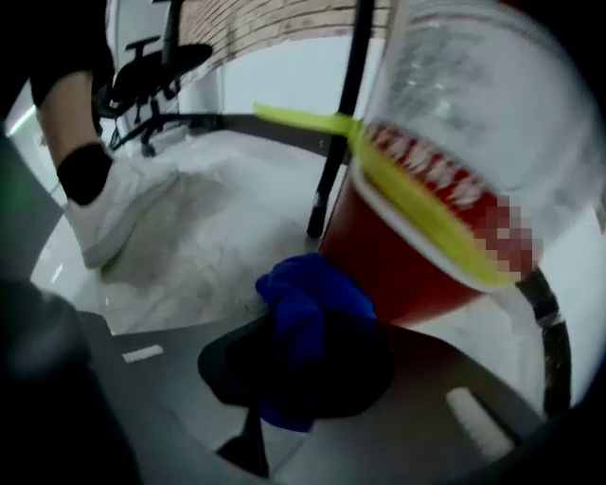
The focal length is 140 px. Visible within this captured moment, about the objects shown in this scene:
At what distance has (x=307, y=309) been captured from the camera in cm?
8.0

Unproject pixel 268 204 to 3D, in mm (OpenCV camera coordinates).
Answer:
(-56, -58, 240)

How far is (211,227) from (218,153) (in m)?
0.352

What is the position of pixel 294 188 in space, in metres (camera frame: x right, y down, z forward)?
(-0.012, -0.098, 0.277)

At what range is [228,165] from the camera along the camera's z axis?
33.5cm

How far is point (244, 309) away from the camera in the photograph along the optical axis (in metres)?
0.129

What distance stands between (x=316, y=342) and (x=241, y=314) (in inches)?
3.47

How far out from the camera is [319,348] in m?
0.070

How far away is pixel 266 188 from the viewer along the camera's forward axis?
0.273 meters

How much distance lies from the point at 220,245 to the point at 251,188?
0.142m

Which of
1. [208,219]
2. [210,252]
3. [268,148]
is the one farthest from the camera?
[268,148]

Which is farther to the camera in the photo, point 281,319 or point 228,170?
point 228,170

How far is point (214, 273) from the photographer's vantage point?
148 millimetres

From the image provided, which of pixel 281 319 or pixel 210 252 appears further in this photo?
pixel 210 252

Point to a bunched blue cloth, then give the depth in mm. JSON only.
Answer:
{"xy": [308, 308], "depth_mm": 80}

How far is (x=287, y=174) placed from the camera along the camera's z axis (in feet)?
1.027

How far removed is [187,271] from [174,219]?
11.3cm

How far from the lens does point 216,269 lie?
0.152m

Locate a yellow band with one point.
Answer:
(417, 204)
